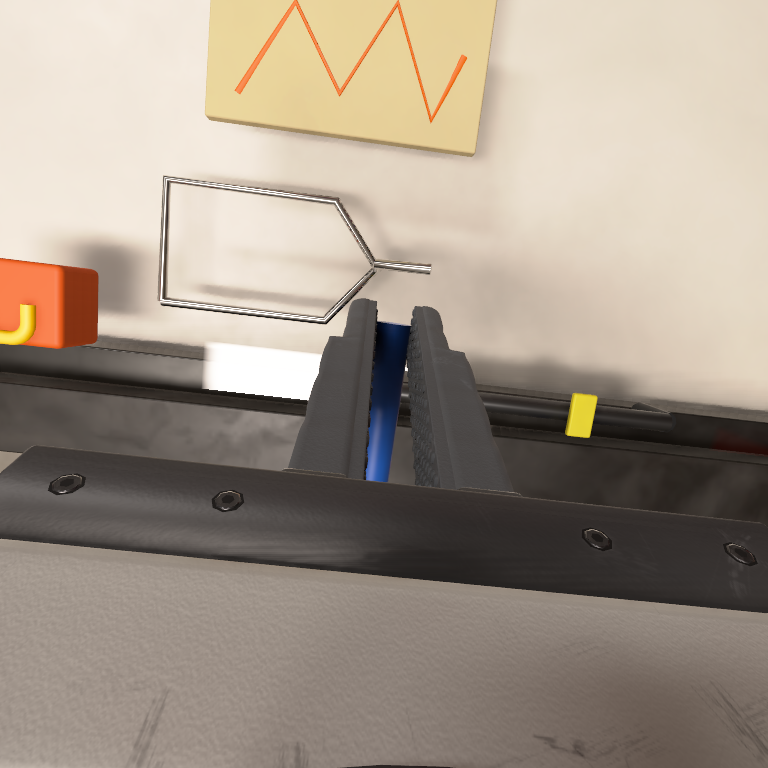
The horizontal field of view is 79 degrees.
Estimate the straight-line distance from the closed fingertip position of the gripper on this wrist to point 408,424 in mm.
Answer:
209

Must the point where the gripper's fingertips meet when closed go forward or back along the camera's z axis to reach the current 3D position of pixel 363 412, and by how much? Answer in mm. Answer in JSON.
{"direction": "back", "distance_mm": 87}

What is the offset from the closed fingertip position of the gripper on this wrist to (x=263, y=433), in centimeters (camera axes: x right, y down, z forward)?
(-10.6, 6.7, 19.1)

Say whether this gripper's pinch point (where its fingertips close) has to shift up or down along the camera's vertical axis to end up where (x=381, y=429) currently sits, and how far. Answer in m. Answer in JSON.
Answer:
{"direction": "down", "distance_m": 0.045}

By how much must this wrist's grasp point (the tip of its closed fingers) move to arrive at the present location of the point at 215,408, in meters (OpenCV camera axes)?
(-0.146, 0.045, 0.186)

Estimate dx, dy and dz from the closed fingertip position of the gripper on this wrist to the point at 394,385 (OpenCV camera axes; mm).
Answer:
(1, 25, -6)

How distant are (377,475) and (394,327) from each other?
66mm

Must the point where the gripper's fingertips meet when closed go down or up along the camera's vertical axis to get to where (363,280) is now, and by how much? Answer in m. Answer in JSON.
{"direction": "up", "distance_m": 0.064}

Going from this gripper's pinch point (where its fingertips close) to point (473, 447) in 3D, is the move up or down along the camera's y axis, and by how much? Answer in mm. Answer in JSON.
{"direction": "down", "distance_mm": 40}

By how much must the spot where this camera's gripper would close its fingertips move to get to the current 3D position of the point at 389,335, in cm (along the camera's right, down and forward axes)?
(-0.1, 0.4, -1.0)

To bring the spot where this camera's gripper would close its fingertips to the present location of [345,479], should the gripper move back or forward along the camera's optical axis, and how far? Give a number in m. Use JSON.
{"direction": "back", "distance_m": 0.127}

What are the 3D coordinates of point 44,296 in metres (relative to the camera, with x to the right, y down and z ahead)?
(-0.240, -0.062, 0.329)

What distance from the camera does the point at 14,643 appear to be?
0.049 m

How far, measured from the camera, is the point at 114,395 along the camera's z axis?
1.273 ft

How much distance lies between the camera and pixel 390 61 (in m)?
0.368

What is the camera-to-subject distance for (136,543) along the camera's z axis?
63mm

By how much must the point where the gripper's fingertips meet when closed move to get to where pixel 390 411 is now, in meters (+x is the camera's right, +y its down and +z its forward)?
(-0.001, 0.037, -0.004)

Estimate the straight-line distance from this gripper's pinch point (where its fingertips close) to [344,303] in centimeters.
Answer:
20.6
